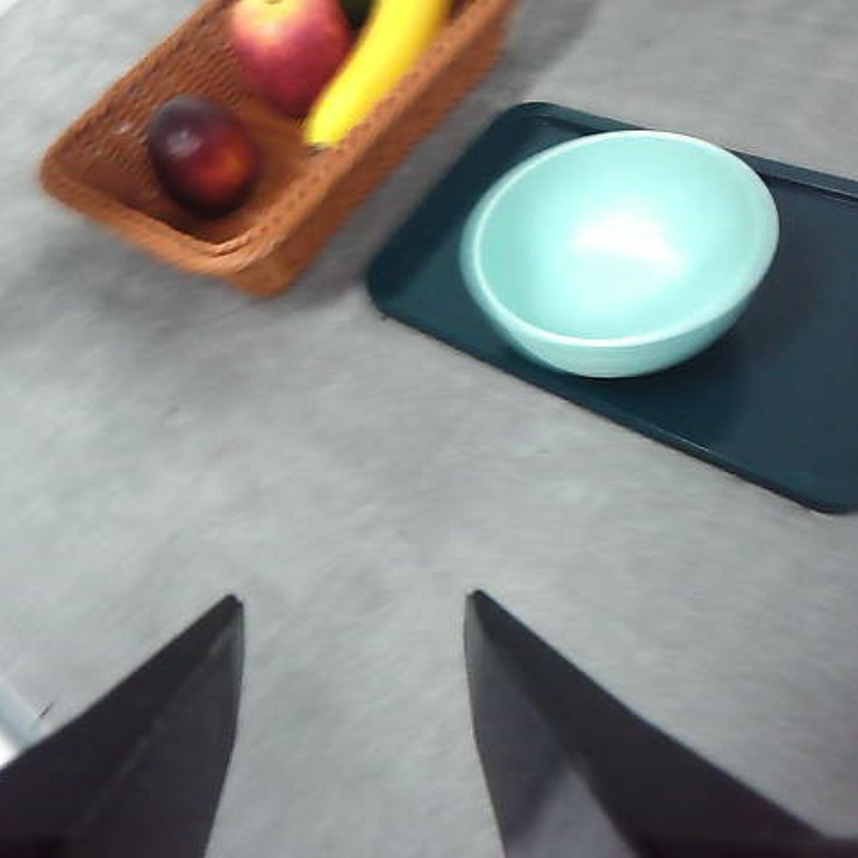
up or down, end-effector frame, gripper line to the dark maroon plum, how far
4.9 cm up

Which side of the fingers is the yellow banana on, and how far over?
1.2 cm to the right

How far do I shift left or right to line up with the dark maroon plum?
8.4 cm to the left

Are the gripper and the red-orange fruit aligned to within 5 cm?
No

